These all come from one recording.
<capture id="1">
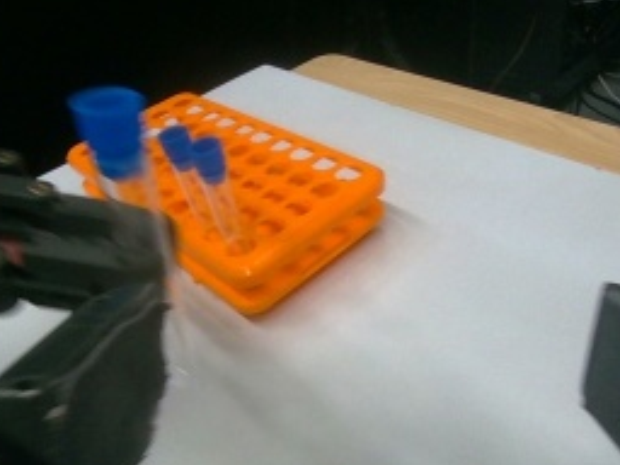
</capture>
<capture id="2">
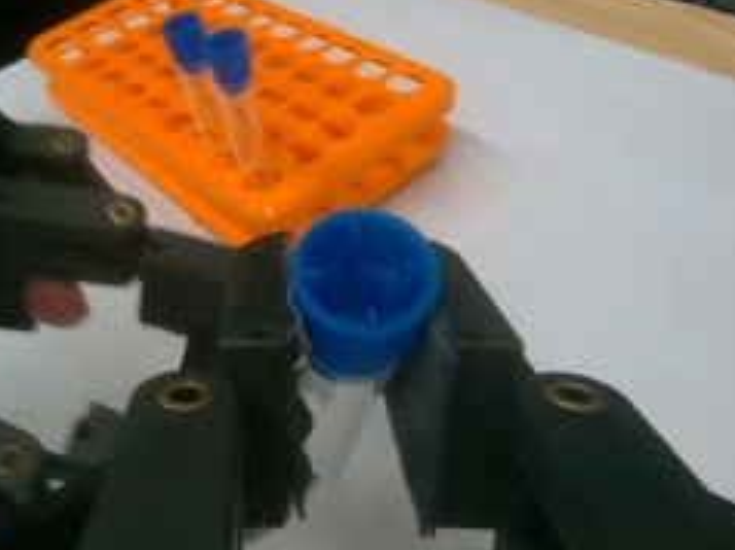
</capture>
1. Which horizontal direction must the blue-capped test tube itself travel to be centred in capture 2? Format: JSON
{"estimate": "right"}
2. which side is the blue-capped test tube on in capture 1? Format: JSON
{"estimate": "left"}
